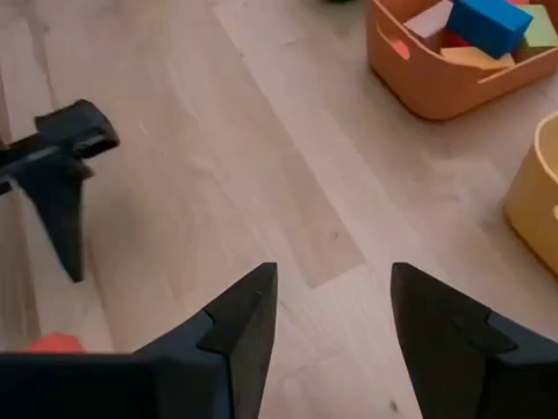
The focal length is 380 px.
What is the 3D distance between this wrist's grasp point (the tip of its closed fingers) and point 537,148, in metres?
0.191

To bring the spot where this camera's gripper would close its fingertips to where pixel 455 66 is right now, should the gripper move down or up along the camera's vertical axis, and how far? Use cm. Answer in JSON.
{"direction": "up", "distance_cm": 12.2}

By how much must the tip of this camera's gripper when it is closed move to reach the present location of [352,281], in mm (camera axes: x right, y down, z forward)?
(38, 33, 166)

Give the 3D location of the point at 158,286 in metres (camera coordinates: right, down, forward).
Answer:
(-0.089, 0.057, 0.284)

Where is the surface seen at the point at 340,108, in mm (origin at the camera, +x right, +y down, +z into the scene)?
(58, -95, 353)

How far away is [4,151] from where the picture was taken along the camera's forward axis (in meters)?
0.235

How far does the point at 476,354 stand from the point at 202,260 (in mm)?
249

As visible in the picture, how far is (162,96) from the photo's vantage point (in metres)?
0.378

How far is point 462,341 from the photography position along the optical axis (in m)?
0.065

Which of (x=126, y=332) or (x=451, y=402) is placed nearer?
(x=451, y=402)

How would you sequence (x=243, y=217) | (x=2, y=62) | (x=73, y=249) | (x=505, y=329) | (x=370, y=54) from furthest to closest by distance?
(x=2, y=62)
(x=370, y=54)
(x=243, y=217)
(x=73, y=249)
(x=505, y=329)

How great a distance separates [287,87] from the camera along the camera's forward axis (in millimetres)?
371

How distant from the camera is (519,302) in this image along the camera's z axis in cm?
25.6

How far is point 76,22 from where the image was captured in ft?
1.457

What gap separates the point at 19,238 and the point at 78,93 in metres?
0.158

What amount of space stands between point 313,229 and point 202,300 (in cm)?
9.8

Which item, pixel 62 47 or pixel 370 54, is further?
pixel 62 47

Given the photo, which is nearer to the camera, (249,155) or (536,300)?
(536,300)

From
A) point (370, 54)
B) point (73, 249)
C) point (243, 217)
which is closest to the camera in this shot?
point (73, 249)

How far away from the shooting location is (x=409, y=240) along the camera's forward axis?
285 millimetres

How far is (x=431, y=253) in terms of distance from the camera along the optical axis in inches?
10.98

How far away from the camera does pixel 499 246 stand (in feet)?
0.909

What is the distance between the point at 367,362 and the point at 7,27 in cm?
52.4

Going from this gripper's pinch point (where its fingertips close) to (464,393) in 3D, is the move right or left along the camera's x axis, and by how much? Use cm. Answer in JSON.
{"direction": "right", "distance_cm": 1.7}

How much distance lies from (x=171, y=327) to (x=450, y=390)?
232mm

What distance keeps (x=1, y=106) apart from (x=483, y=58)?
0.463m

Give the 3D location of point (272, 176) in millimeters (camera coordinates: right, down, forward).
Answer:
(-5, -28, 323)
